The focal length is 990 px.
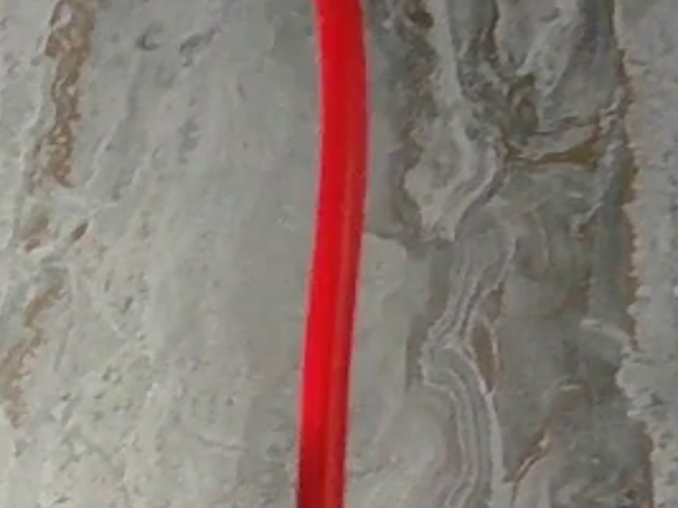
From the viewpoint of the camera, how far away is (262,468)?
221 mm

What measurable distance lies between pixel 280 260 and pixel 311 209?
0.045 ft

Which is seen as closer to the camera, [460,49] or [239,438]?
[239,438]

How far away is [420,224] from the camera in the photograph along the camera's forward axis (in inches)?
9.22

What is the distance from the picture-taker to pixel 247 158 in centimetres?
23.3

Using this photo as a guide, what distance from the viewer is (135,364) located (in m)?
0.223

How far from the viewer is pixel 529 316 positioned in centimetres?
23.3

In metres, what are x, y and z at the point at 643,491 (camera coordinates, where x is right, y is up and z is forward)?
(0.072, -0.056, 0.228)

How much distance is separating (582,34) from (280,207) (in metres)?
0.084

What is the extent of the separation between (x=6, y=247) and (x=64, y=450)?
0.156 ft

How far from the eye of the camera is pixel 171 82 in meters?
0.235

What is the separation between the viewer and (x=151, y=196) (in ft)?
0.753

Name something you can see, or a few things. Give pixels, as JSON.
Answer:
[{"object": "thin red cable", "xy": [333, 290]}]

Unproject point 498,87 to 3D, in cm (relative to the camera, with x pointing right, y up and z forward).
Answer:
(3.8, 3.9, 24.2)

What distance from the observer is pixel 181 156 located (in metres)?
0.232
